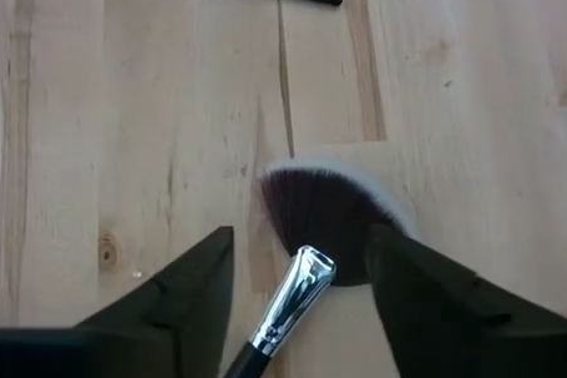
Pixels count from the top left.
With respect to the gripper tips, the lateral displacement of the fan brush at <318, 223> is 1.2 cm right.
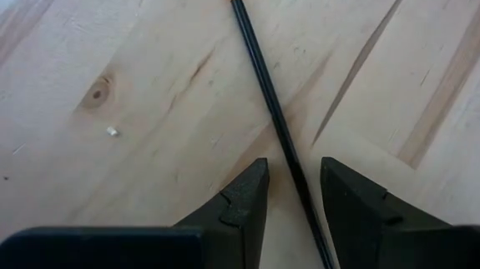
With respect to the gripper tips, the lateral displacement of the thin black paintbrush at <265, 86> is 1.2 cm left.
